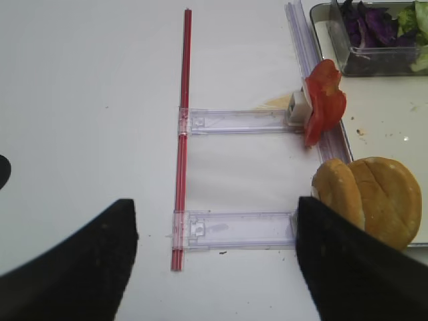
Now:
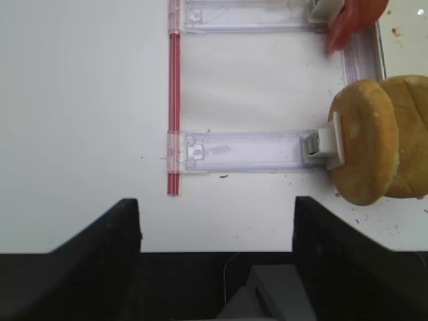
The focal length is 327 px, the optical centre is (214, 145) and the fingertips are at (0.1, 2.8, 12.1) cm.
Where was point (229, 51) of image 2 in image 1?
[226, 147]
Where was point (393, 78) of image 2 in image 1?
[356, 160]
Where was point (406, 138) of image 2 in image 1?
[373, 206]
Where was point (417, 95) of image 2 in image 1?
[375, 171]
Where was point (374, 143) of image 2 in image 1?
[342, 203]
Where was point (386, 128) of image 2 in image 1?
[349, 190]
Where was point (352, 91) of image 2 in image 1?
[323, 168]
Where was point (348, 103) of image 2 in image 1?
[322, 179]
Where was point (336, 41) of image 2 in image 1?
[310, 137]
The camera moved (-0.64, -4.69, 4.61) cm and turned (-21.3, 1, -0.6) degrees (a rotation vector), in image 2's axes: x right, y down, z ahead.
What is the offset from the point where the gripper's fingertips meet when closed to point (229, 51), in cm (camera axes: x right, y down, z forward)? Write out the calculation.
Match in image 1: (226, 147)
Lens distortion: small
Corrected for the turn = (226, 147) rotated by (21.3, -1, 0.6) degrees = (222, 20)
Disparity in y = 20 − 51 = -31 px
Pixels from centre = 20 − 145 = -125 px
Depth = (focal length × move down − pixels from centre × move ahead) / disparity = (327 × (-4.69) − (-125) × 4.61) / (-31) = (-1533.63 − (-576.25)) / (-31) = -957.38 / (-31) = 30.9 cm
Right of the camera = (x − centre x) × depth / focal length = (229 − 214) × 30.9 / 327 = 1.4 cm
Down from the camera = (y − centre y) × depth / focal length = (51 − 145) × 30.9 / 327 = -8.9 cm
From the fingertips = (right, down, depth) − fingertips = (1.4, -8.9, 30.9) − (0.1, 2.8, 12.1) = (1.3, -11.7, 18.8) cm
Between the fingers? no
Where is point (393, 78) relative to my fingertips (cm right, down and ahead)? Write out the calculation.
Match in image 1: (356, 160)
Lens distortion: small
Corrected for the turn = (356, 160) rotated by (21.3, -1, 0.6) degrees = (357, 36)
Disparity in y = 36 − 78 = -42 px
Pixels from centre = 36 − 145 = -109 px
Depth = (focal length × move down − pixels from centre × move ahead) / disparity = (327 × (-4.69) − (-109) × 4.61) / (-42) = (-1533.63 − (-502.49)) / (-42) = -1031.14 / (-42) = 24.6 cm
Right of the camera ≈ 13.4 cm
Down from the camera ≈ -4.9 cm
From the fingertips = (right, down, depth) − fingertips = (13.4, -4.9, 24.6) − (0.1, 2.8, 12.1) = (13.3, -7.7, 12.5) cm
Between the fingers? no
